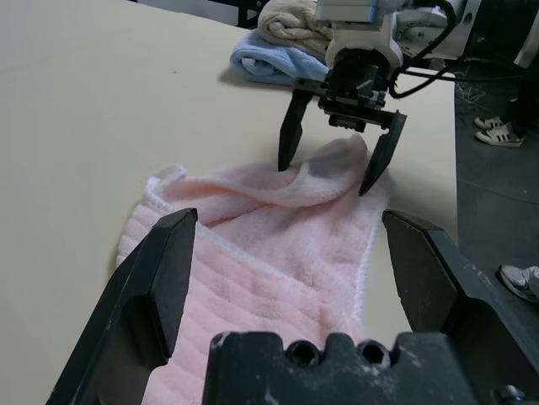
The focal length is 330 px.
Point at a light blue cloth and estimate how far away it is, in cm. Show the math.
Position in the image: (264, 62)
Edge pixels: (270, 83), (287, 46)
Span in pixels = sqrt((287 - 270)^2 + (83 - 46)^2) = 41 px
Actual span ≈ 5.8 cm
Depth = focal length * actual span / span in pixels = 330 * 5.8 / 41 = 46.7 cm
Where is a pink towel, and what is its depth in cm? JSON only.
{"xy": [283, 240], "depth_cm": 26.6}
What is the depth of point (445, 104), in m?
0.514
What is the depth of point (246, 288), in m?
0.230
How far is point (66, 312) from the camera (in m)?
0.216
